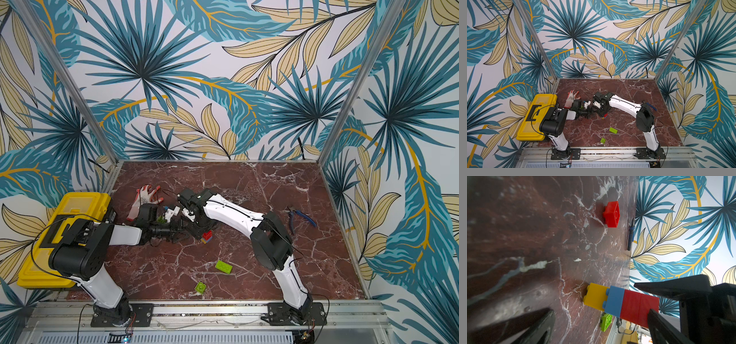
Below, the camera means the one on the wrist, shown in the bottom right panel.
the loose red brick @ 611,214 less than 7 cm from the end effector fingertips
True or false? false
